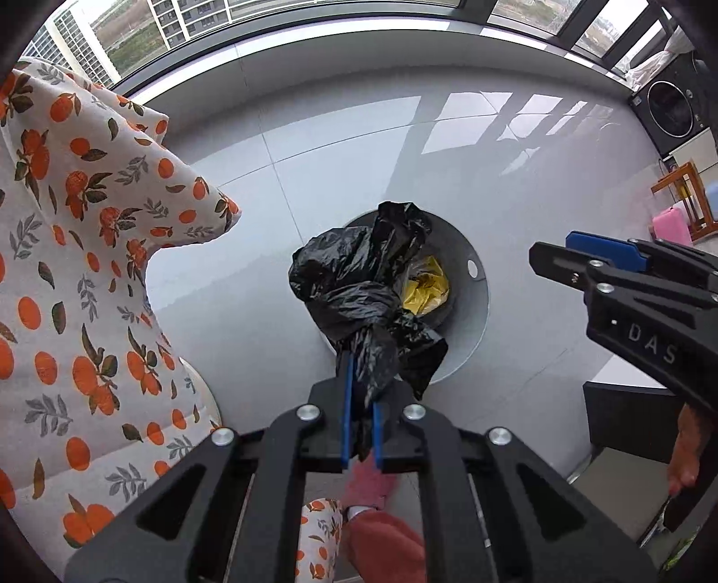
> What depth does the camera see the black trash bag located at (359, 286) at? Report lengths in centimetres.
approximately 12.8 centimetres
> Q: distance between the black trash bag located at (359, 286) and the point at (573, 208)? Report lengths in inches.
approximately 38.8 inches
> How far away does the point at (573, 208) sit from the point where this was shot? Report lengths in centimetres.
approximately 71.6 centimetres
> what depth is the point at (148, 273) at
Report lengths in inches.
approximately 21.5 inches
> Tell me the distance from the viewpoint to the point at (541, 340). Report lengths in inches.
approximately 24.3 inches
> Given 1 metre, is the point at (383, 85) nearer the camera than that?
yes
